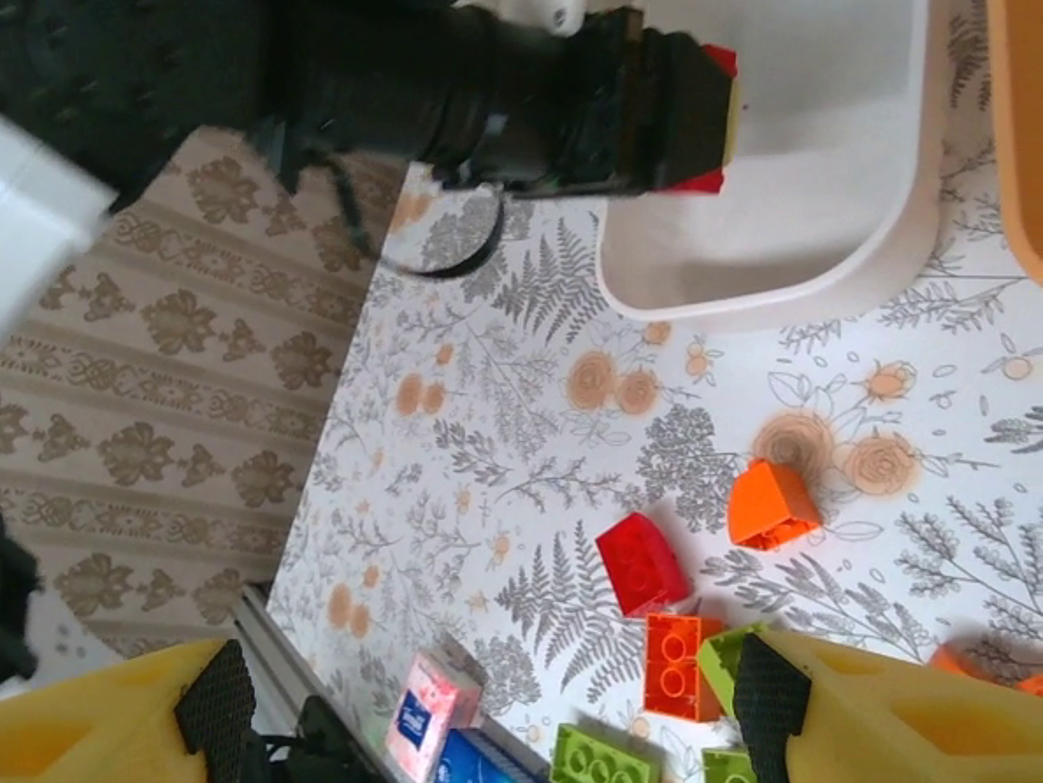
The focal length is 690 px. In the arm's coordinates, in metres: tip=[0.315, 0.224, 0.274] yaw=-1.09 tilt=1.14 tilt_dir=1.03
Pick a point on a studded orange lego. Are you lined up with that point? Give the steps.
Studded orange lego: at (680, 666)
Spot straight below the gripper: (1022, 699)
Offset right in the image ~ -0.131 m
Offset up in the image ~ 0.021 m
Image right, in the arm's axes = (cos(yaw), sin(yaw)) = (cos(-1.09), sin(-1.09)) = (0.462, -0.887)
Image up, in the arm's axes = (-sin(yaw), cos(yaw)) = (0.887, 0.462)
Move = offset right * image right + offset up * image up = -0.131 * (0.462, -0.887) + 0.021 * (0.887, 0.462) = (-0.042, 0.126) m
Target = tip + move = (0.315, 0.224) + (-0.042, 0.126) = (0.273, 0.350) m
Length of the move = sqrt((-0.042)**2 + 0.126**2) = 0.133 m
Lined up (within 0.02 m)? 0.133 >= 0.02, so no
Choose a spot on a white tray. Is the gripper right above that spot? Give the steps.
White tray: at (834, 234)
Spot straight below the gripper: (1022, 699)
Offset right in the image ~ -0.012 m
Offset up in the image ~ 0.216 m
Image right, in the arm's axes = (cos(yaw), sin(yaw)) = (cos(-1.09), sin(-1.09)) = (0.462, -0.887)
Image up, in the arm's axes = (-sin(yaw), cos(yaw)) = (0.887, 0.462)
Move = offset right * image right + offset up * image up = -0.012 * (0.462, -0.887) + 0.216 * (0.887, 0.462) = (0.186, 0.110) m
Target = tip + move = (0.315, 0.224) + (0.186, 0.110) = (0.501, 0.334) m
Length of the move = sqrt(0.186**2 + 0.110**2) = 0.216 m
Lined up (within 0.02 m)? 0.216 >= 0.02, so no
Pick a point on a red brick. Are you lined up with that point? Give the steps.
Red brick: at (697, 179)
Spot straight below the gripper: (1022, 699)
Offset right in the image ~ -0.031 m
Offset up in the image ~ 0.204 m
Image right, in the arm's axes = (cos(yaw), sin(yaw)) = (cos(-1.09), sin(-1.09)) = (0.462, -0.887)
Image up, in the arm's axes = (-sin(yaw), cos(yaw)) = (0.887, 0.462)
Move = offset right * image right + offset up * image up = -0.031 * (0.462, -0.887) + 0.204 * (0.887, 0.462) = (0.167, 0.122) m
Target = tip + move = (0.315, 0.224) + (0.167, 0.122) = (0.482, 0.346) m
Length of the move = sqrt(0.167**2 + 0.122**2) = 0.207 m
Lined up (within 0.02 m)? 0.207 >= 0.02, so no
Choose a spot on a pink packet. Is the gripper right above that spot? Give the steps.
Pink packet: at (427, 717)
Spot straight below the gripper: (1022, 699)
Offset right in the image ~ -0.326 m
Offset up in the image ~ 0.004 m
Image right, in the arm's axes = (cos(yaw), sin(yaw)) = (cos(-1.09), sin(-1.09)) = (0.462, -0.887)
Image up, in the arm's axes = (-sin(yaw), cos(yaw)) = (0.887, 0.462)
Move = offset right * image right + offset up * image up = -0.326 * (0.462, -0.887) + 0.004 * (0.887, 0.462) = (-0.147, 0.291) m
Target = tip + move = (0.315, 0.224) + (-0.147, 0.291) = (0.168, 0.515) m
Length of the move = sqrt((-0.147)**2 + 0.291**2) = 0.326 m
Lined up (within 0.02 m)? 0.326 >= 0.02, so no
